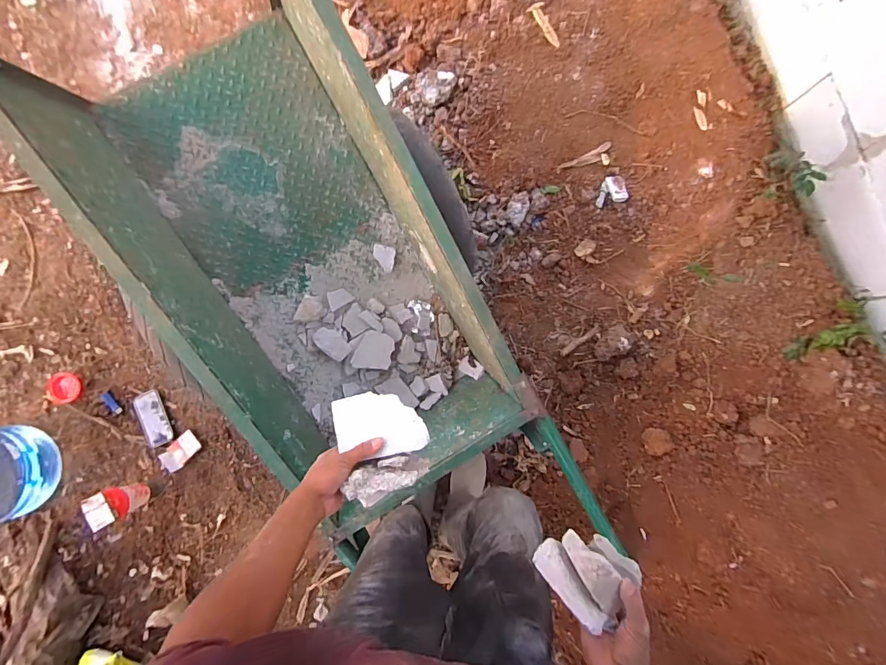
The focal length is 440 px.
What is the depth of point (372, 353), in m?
1.167
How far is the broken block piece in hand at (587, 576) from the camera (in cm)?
57.8
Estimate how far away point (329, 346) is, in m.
1.156
